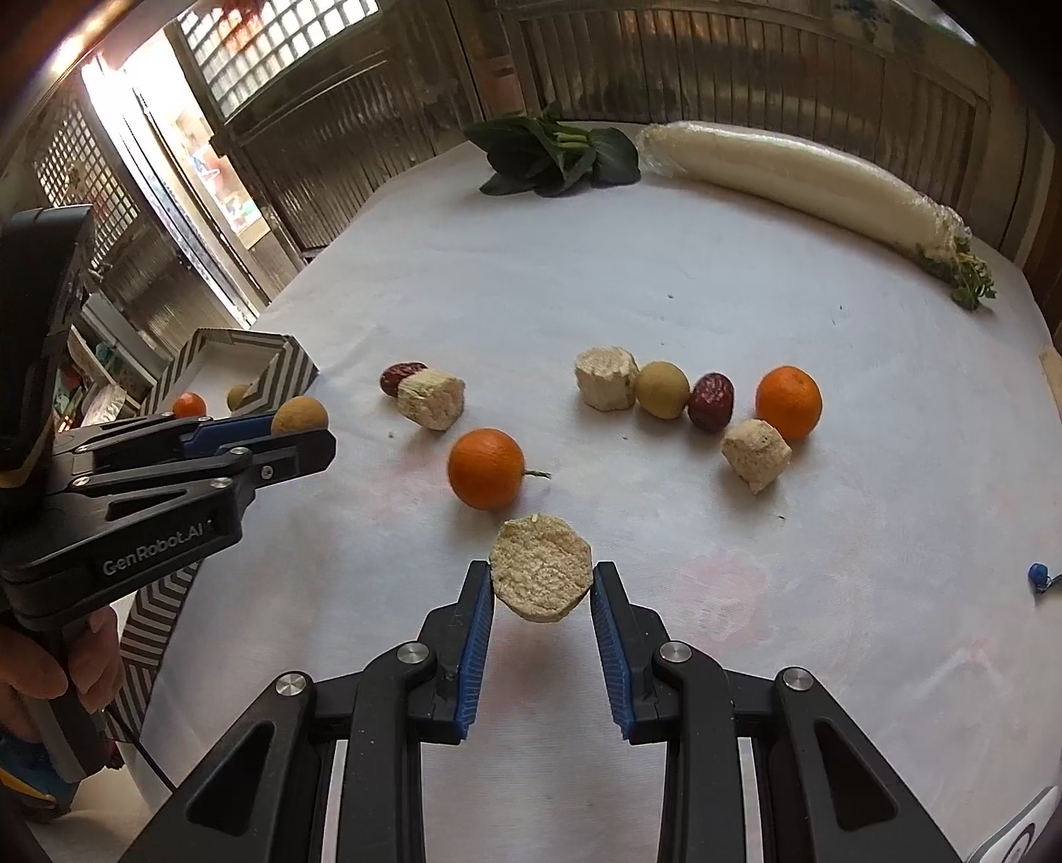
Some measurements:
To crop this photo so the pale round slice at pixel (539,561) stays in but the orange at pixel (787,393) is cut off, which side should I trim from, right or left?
right
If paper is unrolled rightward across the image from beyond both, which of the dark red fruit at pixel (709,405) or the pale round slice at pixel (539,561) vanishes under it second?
the dark red fruit
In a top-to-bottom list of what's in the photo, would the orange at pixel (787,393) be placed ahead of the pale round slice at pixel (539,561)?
yes
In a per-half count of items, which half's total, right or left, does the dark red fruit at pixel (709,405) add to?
right
